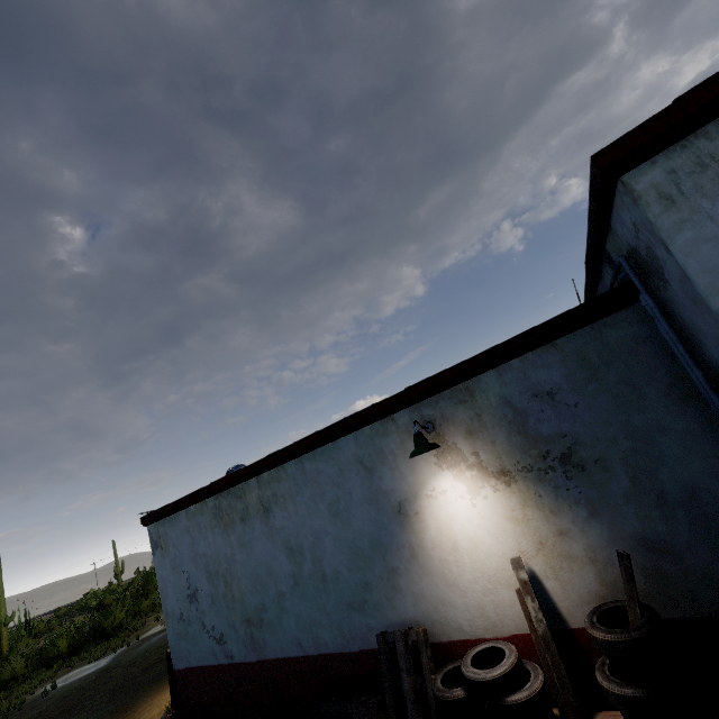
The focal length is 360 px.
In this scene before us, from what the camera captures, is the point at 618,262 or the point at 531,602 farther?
the point at 531,602

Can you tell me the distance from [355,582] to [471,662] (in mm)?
2050

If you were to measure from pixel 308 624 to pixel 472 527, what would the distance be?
11.9 feet

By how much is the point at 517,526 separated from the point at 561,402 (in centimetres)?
169

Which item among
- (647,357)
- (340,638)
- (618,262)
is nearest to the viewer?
(618,262)

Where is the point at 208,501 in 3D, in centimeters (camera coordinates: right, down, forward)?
(-329, 310, 783)

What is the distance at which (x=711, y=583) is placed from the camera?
367cm

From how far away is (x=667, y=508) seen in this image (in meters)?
3.88

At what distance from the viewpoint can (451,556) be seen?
5.05 metres

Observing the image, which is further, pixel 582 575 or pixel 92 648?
pixel 92 648

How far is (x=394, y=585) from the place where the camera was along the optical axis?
546cm

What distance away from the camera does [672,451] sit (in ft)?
12.7

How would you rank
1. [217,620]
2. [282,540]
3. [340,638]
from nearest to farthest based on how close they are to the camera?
[340,638] → [282,540] → [217,620]

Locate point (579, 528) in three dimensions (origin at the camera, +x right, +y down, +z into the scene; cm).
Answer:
(262, 201, 428)

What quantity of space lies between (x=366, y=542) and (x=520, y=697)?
264 centimetres

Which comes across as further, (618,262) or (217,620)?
(217,620)

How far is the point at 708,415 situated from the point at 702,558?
1.48m

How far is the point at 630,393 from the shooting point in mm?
4094

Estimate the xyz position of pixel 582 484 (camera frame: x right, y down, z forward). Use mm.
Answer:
(2661, 1494, 4289)

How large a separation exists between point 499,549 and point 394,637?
2051 mm

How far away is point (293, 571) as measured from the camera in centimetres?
650

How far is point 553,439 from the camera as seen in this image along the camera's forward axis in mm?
4473

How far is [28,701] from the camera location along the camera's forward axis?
1611 centimetres
